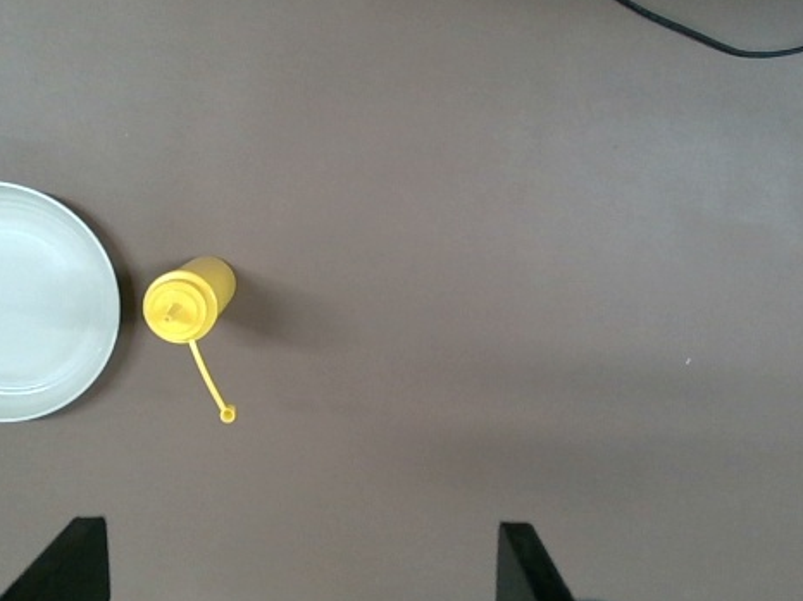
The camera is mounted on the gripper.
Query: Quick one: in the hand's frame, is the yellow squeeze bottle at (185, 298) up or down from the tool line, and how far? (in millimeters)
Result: 27 millimetres up
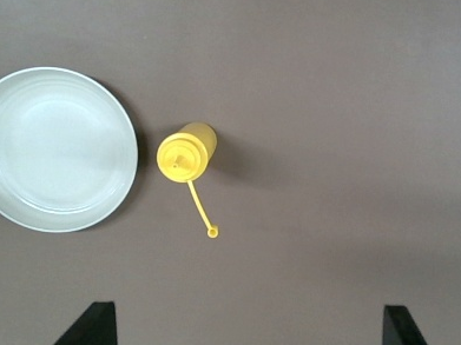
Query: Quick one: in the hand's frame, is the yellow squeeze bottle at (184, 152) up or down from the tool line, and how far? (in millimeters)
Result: 27 millimetres up
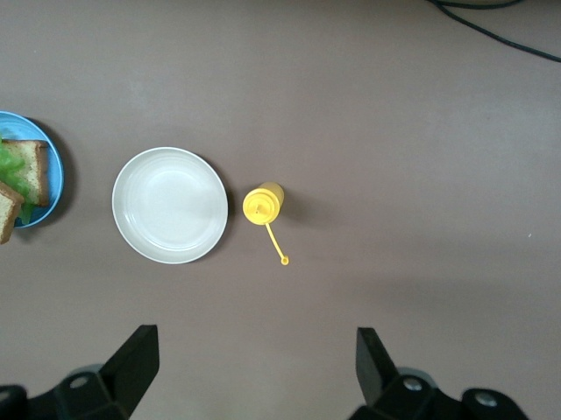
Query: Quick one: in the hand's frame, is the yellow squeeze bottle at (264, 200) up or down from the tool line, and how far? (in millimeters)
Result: 42 millimetres up
